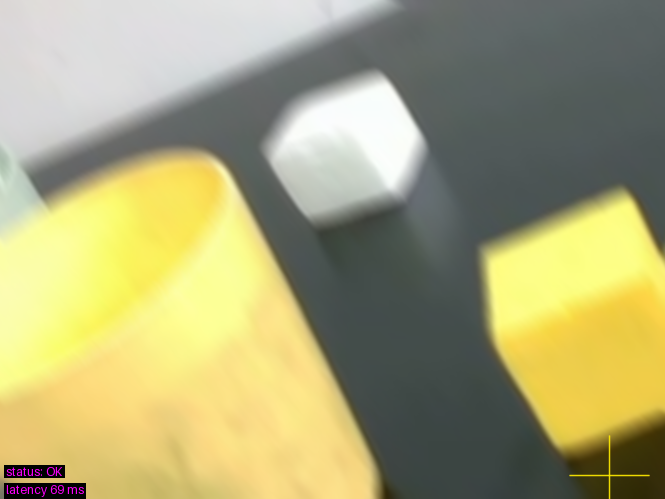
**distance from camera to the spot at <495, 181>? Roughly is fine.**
about 0.43 m

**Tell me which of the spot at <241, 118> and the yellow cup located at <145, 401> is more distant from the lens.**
the spot at <241, 118>

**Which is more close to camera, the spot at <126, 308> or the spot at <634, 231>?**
the spot at <634, 231>

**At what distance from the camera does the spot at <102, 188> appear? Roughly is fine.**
about 0.35 m

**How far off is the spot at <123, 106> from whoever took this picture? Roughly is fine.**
about 0.66 m

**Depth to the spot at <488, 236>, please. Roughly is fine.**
about 0.41 m

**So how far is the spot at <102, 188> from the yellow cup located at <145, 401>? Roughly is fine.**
about 0.08 m

